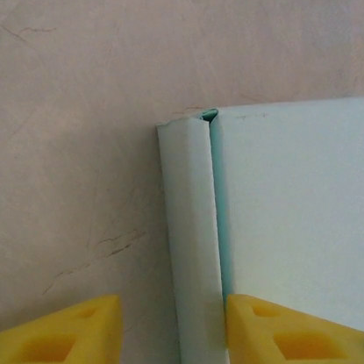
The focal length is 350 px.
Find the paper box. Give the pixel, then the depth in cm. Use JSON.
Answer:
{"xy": [333, 235], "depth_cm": 10.6}

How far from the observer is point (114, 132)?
0.11 m

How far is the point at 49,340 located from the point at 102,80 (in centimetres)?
7.2

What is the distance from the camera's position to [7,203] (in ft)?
0.26

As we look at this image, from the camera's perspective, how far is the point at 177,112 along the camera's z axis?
0.13m

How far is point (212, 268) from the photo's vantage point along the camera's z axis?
0.10m

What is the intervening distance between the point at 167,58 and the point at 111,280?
0.08 metres

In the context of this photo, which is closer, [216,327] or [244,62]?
[216,327]

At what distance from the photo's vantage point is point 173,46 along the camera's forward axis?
0.13 meters

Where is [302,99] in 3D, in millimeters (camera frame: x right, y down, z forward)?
(85, -58, 245)

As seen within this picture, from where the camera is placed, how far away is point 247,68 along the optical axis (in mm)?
178

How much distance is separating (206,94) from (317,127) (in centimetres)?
5.9

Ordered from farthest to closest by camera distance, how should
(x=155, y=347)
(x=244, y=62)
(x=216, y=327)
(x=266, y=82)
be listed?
(x=266, y=82)
(x=244, y=62)
(x=155, y=347)
(x=216, y=327)

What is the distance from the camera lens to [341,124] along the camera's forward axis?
0.335ft

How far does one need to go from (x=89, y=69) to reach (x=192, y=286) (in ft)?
0.23

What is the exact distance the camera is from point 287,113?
98 mm

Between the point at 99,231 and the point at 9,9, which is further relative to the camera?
the point at 99,231

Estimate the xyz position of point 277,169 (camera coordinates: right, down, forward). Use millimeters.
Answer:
(27, -3, 99)
